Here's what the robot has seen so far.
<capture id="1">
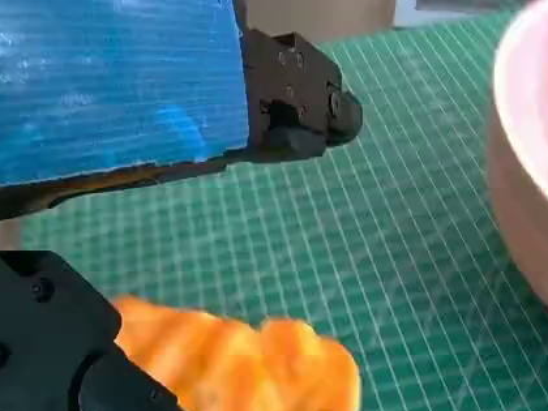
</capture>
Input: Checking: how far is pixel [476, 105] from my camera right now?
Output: I'd estimate 328 mm.
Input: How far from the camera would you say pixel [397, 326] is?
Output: That's 234 mm.
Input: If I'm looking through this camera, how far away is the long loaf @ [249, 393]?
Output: Roughly 176 mm.
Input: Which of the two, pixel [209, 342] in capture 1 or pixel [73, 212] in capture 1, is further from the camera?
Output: Looks like pixel [73, 212] in capture 1.
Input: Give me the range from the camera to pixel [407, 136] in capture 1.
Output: Roughly 314 mm.
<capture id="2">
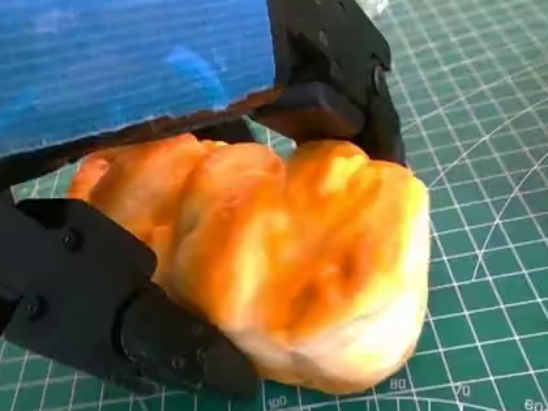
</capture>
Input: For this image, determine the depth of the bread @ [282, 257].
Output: 113 mm or so.
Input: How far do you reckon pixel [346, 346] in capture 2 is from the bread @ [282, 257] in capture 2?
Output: My estimate is 23 mm.
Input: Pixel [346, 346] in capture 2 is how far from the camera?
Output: 108 mm from the camera.
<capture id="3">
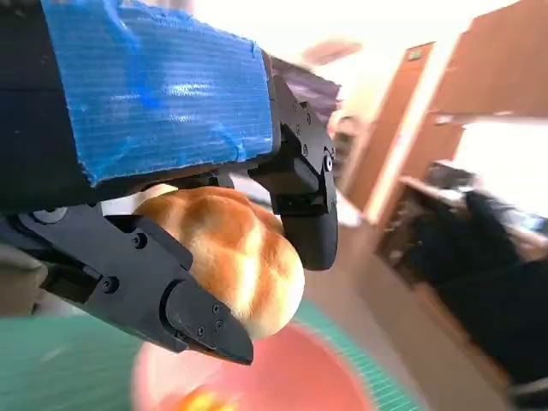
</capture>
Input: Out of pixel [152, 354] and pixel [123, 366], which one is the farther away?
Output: Pixel [123, 366] is more distant.
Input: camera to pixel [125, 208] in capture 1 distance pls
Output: Roughly 289 mm from the viewpoint.
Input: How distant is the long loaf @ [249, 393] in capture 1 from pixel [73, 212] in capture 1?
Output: Roughly 168 mm.
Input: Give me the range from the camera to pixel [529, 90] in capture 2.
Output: 200 mm from the camera.
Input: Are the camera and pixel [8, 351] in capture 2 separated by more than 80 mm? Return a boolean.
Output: True
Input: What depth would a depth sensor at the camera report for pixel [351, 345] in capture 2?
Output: Looks like 108 mm.
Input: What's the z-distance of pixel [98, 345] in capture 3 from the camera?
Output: Estimated at 382 mm.
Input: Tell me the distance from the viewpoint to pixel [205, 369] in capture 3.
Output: I'd say 341 mm.
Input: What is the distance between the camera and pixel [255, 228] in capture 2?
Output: Roughly 113 mm from the viewpoint.
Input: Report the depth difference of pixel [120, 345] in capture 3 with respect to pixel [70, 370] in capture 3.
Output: Pixel [120, 345] in capture 3 is 52 mm farther back.
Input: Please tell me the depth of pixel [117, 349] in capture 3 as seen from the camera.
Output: The depth is 385 mm.
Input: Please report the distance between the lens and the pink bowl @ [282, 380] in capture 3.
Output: I'd say 355 mm.
